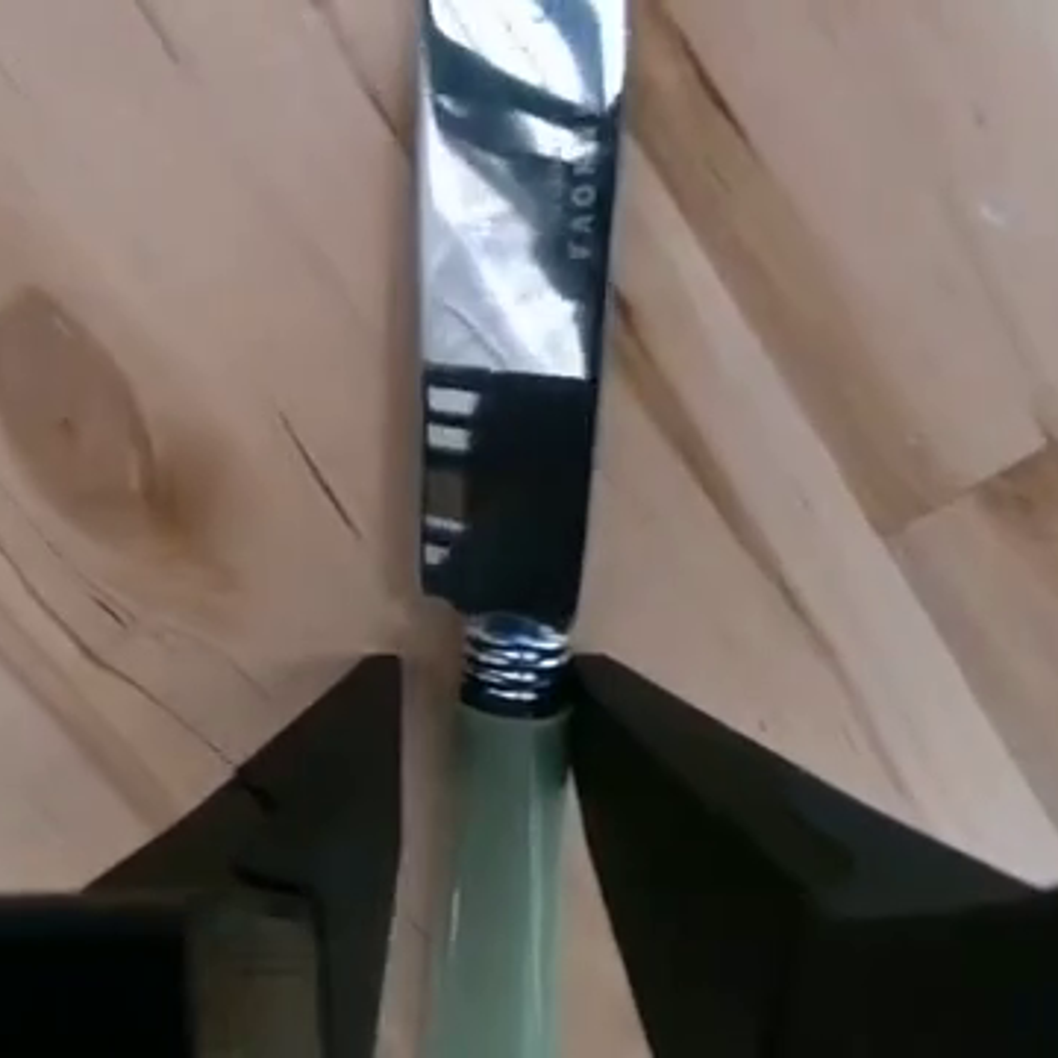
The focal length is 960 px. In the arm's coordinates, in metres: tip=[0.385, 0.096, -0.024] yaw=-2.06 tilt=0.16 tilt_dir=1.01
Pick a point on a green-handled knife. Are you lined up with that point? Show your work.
Green-handled knife: at (492, 794)
Going straight down, the gripper lands at: (506, 691)
Offset right in the image ~ 0.000 m
Offset up in the image ~ -0.002 m
Image right, in the arm's axes = (cos(yaw), sin(yaw)) = (cos(-2.06), sin(-2.06)) = (-0.470, -0.883)
Image up, in the arm's axes = (-sin(yaw), cos(yaw)) = (0.883, -0.470)
Move = offset right * image right + offset up * image up = 0.000 * (-0.470, -0.883) + (-0.002) * (0.883, -0.470) = (-0.002, 0.001) m
Target = tip + move = (0.385, 0.096) + (-0.002, 0.001) = (0.383, 0.097) m
Distance to move = sqrt((-0.002)**2 + 0.001**2) = 0.002 m
Lined up (within 0.02 m)? 0.002 < 0.02, so yes
